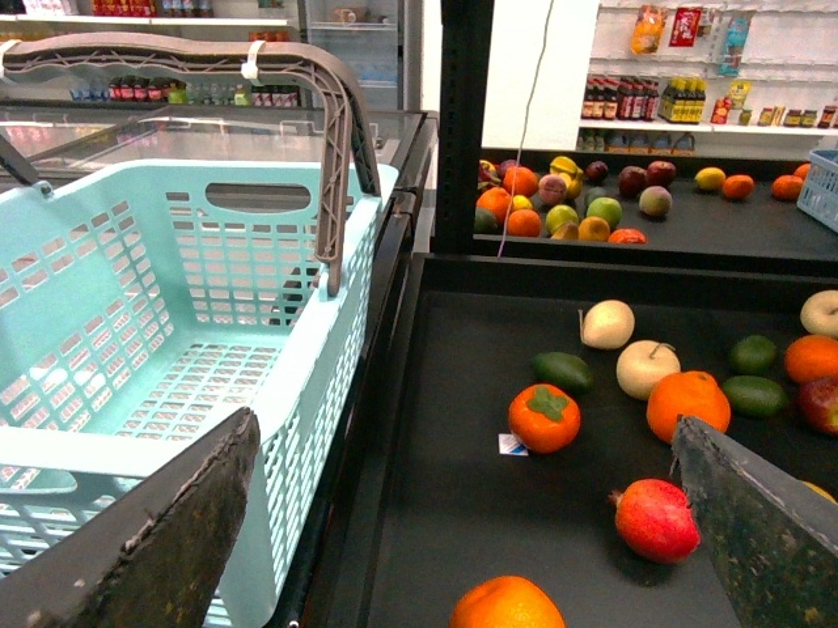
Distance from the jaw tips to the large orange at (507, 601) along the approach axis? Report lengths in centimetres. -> 16.5 centimetres.
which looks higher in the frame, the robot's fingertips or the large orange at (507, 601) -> The robot's fingertips.
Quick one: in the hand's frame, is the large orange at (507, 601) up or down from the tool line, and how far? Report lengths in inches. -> Down 12.8 inches.
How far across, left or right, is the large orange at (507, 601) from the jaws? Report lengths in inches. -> Right 2.4 inches.
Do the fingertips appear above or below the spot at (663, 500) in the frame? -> Above.
